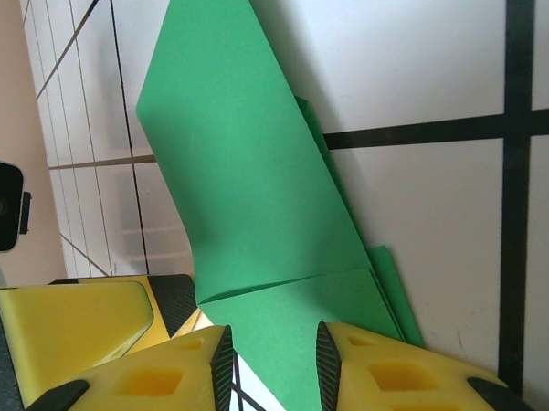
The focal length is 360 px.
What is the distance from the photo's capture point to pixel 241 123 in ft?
0.359

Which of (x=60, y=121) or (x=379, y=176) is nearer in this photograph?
(x=379, y=176)

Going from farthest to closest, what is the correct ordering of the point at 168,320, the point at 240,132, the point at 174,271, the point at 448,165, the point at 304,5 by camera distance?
the point at 174,271, the point at 168,320, the point at 240,132, the point at 304,5, the point at 448,165

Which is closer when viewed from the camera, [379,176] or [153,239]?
[379,176]

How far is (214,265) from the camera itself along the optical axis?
0.463ft

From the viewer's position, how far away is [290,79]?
0.098 meters

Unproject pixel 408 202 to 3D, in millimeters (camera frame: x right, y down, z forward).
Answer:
(28, -1, 76)

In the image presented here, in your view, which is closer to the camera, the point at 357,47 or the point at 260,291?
the point at 357,47

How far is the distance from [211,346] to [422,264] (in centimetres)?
4.8

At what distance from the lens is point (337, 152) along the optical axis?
3.51 inches

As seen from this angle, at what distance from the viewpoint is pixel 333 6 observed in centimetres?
8.3

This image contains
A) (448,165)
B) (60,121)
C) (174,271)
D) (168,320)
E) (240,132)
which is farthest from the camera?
(60,121)

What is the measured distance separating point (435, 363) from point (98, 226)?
0.313 m

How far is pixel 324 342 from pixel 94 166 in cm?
27.4

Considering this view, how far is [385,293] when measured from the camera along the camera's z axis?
0.272 ft

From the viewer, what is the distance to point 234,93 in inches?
4.31

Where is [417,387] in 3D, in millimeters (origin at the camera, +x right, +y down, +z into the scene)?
(27, 34, 67)

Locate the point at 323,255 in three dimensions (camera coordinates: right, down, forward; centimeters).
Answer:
(1.3, 1.3, 9.3)

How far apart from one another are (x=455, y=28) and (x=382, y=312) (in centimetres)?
5.9

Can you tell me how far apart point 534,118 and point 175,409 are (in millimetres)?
72

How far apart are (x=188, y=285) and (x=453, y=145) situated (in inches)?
4.88

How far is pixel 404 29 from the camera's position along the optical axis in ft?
0.232

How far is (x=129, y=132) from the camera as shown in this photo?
0.697 ft
